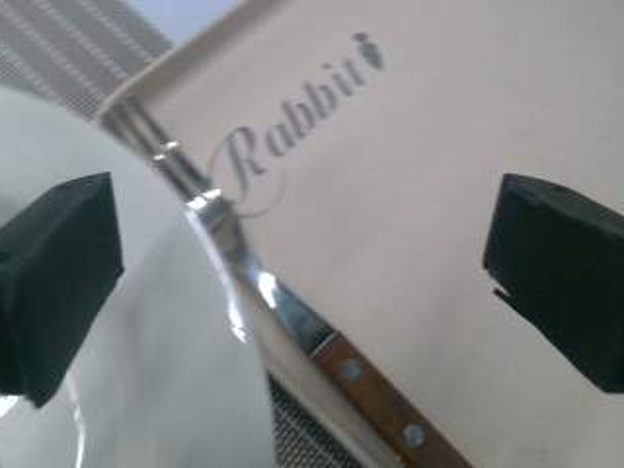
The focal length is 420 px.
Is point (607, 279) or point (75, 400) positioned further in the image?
point (75, 400)

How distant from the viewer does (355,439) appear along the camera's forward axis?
0.436 feet

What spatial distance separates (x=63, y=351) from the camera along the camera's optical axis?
0.225 feet

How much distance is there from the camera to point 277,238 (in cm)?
15.3

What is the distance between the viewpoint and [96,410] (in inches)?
4.73

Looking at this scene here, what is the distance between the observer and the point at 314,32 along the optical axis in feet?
0.601

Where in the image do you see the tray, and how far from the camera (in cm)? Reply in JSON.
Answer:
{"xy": [449, 125], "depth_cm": 17.9}

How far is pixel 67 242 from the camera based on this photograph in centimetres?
7.1

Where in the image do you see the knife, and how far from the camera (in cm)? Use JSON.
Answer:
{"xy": [293, 322], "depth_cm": 13.9}

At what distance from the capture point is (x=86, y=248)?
0.077 meters

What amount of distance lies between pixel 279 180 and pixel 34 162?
0.081 metres

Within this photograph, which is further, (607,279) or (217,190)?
(217,190)

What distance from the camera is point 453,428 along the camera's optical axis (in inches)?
5.69

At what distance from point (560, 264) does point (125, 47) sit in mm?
171

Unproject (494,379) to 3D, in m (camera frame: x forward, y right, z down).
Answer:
(0.152, 0.063, 0.050)

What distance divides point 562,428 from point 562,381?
0.61 inches

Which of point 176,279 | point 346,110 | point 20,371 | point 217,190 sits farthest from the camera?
point 346,110

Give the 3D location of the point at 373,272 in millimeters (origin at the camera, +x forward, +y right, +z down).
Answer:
(156, 22, 14)

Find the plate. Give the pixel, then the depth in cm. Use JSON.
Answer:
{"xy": [10, 125], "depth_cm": 11.6}

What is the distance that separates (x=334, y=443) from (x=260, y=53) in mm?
151
